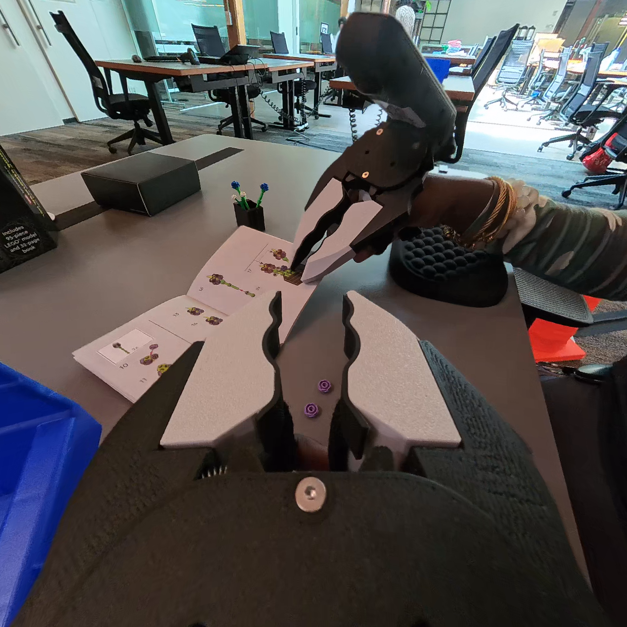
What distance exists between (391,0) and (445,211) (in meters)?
7.206

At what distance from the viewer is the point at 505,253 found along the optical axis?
26.7 cm

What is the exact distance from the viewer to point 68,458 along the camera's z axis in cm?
12.0

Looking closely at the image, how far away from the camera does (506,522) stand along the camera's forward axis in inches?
1.92

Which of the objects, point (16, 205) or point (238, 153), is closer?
point (16, 205)

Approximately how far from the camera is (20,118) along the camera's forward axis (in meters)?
3.209

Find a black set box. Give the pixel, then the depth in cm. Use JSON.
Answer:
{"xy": [20, 230], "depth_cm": 28.7}

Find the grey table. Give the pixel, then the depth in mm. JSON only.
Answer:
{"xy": [118, 264], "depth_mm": 302}

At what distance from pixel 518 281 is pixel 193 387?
1.617 ft

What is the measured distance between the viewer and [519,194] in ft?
0.761

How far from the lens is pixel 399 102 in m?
0.175

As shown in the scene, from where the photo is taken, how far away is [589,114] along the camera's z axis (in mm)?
3094

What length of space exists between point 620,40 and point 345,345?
7.032 metres

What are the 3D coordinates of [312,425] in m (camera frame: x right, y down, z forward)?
(-0.001, 0.077, 0.181)

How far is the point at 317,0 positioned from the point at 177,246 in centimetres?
733.8

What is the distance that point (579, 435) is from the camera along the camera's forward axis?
7.48 inches

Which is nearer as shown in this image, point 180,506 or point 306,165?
point 180,506

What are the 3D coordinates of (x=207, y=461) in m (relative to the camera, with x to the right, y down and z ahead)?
(-0.024, 0.033, 0.059)

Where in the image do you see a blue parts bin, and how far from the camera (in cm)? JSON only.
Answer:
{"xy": [34, 458], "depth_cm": 11.6}

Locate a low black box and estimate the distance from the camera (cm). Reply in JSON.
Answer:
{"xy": [142, 183], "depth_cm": 35.8}

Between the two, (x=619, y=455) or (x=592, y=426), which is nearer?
(x=619, y=455)
